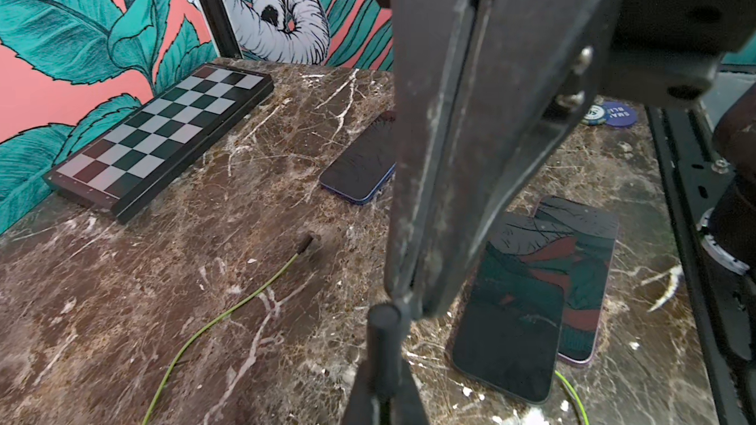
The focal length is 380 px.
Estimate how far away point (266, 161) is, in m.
0.497
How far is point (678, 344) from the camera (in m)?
0.286
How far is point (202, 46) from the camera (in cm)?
75.2
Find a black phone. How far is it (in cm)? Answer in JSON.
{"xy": [504, 348], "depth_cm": 29.3}
